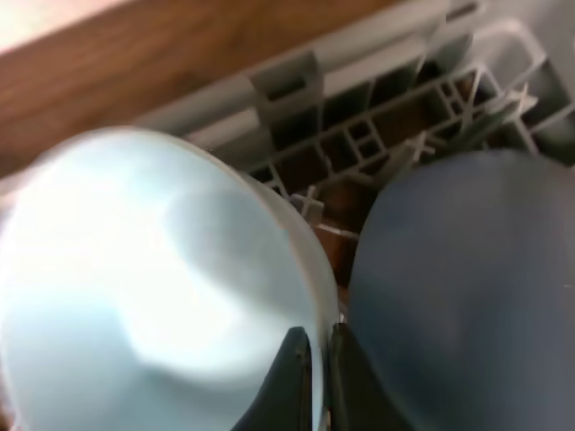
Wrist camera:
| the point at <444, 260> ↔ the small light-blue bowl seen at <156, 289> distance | 11.2 cm |
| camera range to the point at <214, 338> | 16.3 cm |
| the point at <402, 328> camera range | 13.2 cm |
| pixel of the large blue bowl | <489, 289> |
